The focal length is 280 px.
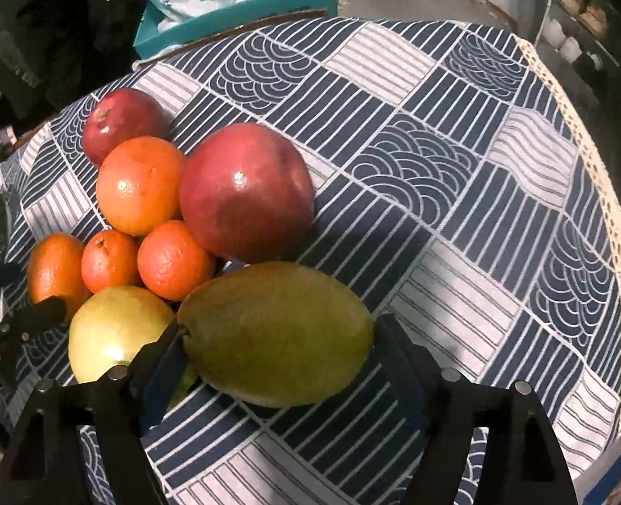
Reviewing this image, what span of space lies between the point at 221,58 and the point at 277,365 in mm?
247

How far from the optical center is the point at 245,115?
0.636 feet

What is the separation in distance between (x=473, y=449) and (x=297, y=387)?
0.114m

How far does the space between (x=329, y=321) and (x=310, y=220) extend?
57mm

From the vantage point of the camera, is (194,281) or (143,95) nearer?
(194,281)

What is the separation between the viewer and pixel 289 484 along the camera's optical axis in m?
0.107

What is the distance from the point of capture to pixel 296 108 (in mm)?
190

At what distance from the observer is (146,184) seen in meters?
0.132

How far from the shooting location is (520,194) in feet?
0.483

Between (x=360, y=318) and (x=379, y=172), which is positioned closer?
(x=360, y=318)

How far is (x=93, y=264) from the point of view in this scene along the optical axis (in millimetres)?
129

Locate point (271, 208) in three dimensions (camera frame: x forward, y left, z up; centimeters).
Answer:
(10.9, 1.5, 1.7)

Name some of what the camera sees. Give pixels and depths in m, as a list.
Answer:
- green mango (275, 332): 0.087 m

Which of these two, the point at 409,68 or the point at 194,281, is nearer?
the point at 194,281

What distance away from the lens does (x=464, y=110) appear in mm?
173

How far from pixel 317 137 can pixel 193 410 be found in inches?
7.63

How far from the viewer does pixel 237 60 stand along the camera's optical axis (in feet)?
0.644

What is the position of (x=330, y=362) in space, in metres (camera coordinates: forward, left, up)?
(0.092, -0.008, -0.038)
